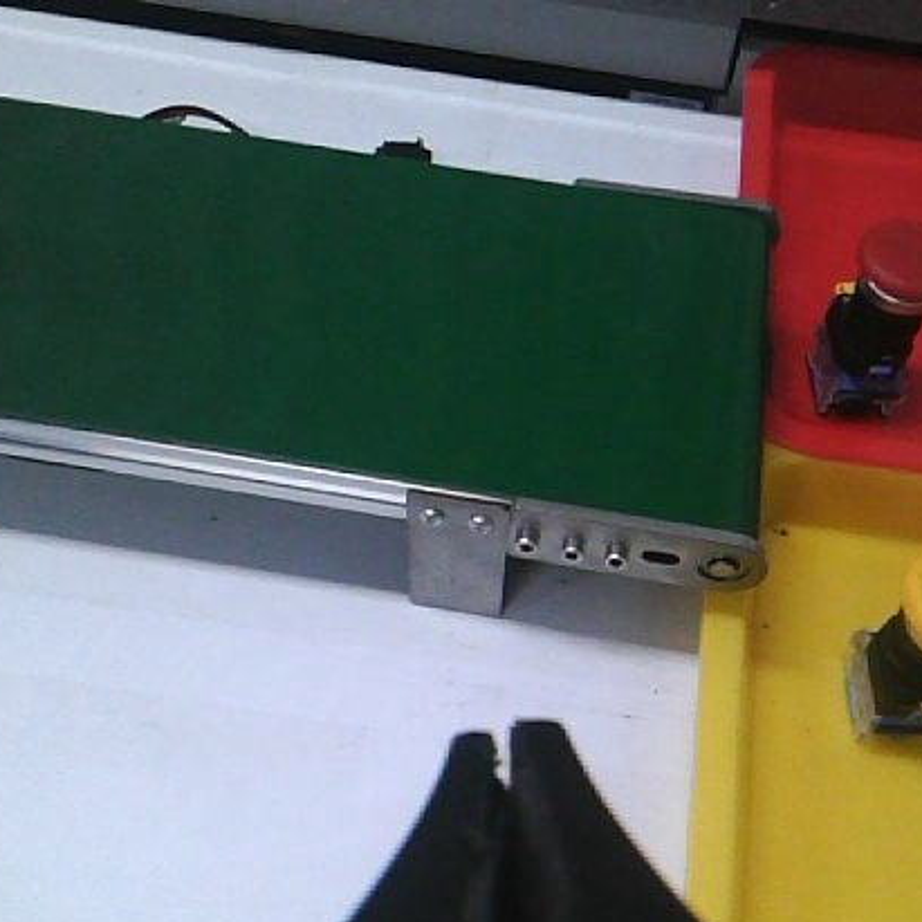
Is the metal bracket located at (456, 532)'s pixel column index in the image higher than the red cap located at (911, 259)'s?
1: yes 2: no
2
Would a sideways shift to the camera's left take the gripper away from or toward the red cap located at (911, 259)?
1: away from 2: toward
1
